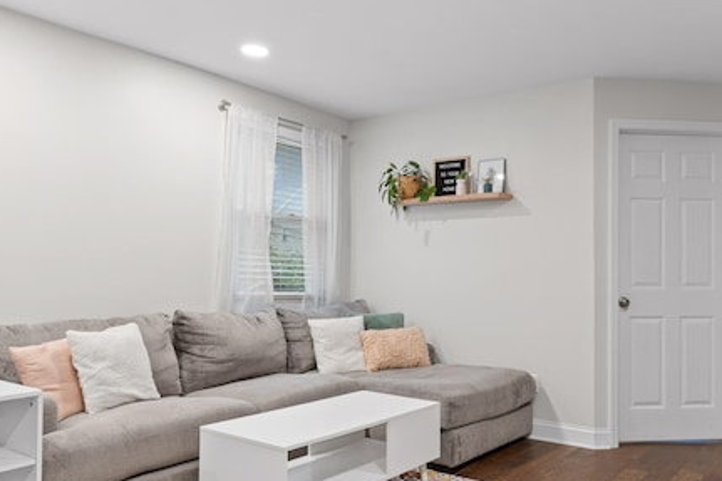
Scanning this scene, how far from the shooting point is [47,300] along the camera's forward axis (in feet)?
10.9

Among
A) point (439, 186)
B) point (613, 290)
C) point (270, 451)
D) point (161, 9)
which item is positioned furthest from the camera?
point (439, 186)

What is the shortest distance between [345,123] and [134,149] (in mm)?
1992

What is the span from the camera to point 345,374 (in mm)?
4062

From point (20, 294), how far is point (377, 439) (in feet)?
6.47

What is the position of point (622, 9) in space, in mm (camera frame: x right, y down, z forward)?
(1292, -1139, 3006)

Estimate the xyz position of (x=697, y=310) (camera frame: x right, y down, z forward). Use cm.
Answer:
(229, 48, 401)

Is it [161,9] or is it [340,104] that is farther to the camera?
[340,104]

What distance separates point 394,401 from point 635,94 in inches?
104

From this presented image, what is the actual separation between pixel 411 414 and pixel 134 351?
1.41 m

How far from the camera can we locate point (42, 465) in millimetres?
2288

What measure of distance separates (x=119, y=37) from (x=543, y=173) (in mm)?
2770

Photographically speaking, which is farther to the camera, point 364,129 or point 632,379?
point 364,129

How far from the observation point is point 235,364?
3691 millimetres

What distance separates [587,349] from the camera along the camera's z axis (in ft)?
13.0

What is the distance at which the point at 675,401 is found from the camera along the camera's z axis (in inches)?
157

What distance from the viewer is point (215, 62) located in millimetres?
3970

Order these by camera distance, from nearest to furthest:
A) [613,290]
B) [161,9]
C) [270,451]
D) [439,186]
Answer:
[270,451] < [161,9] < [613,290] < [439,186]

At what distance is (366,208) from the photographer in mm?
5184

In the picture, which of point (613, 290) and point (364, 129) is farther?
point (364, 129)

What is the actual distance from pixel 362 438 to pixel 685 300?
242 centimetres

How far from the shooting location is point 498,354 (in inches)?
171

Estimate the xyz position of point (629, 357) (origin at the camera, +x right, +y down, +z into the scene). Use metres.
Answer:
(1.82, 0.79, 4.02)
